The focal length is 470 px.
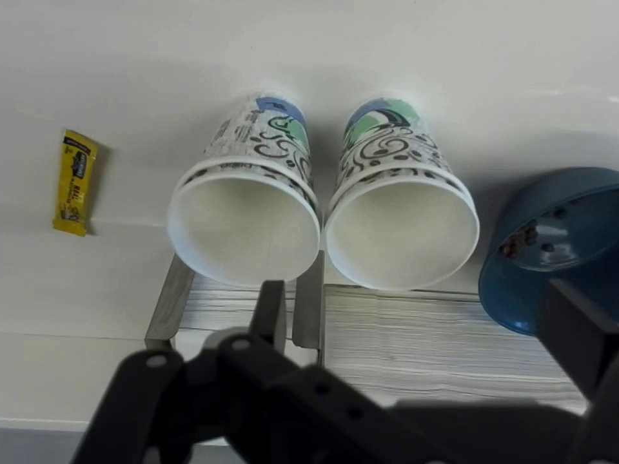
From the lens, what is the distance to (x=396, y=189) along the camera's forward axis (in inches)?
14.07

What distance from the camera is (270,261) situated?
309mm

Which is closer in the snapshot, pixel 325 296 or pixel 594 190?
pixel 594 190

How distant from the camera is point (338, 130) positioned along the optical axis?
36.4cm

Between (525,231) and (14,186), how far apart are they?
1.467 ft

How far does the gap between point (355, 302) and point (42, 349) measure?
1.182ft

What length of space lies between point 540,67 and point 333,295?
27.5 cm

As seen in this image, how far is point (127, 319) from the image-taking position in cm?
53.6

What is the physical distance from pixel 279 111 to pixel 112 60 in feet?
0.40

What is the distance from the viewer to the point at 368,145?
0.939 feet

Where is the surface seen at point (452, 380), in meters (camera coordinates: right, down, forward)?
(0.138, 0.144, 0.453)

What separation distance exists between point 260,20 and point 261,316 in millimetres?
242

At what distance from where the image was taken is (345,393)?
0.09m

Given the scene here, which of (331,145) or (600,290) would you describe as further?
(600,290)

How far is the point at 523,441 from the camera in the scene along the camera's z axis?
8.4 cm

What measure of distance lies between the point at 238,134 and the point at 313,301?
173 millimetres

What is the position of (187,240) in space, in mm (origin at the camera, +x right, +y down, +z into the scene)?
(-73, 5, 285)

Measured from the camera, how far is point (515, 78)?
0.33 meters

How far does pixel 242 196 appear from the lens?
1.141 ft

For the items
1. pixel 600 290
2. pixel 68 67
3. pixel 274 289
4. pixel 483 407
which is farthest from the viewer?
pixel 600 290

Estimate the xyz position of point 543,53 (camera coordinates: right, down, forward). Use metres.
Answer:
(0.158, -0.121, 0.316)

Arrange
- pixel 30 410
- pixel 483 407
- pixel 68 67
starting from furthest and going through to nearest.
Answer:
pixel 30 410 > pixel 68 67 > pixel 483 407

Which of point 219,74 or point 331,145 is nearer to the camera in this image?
point 219,74
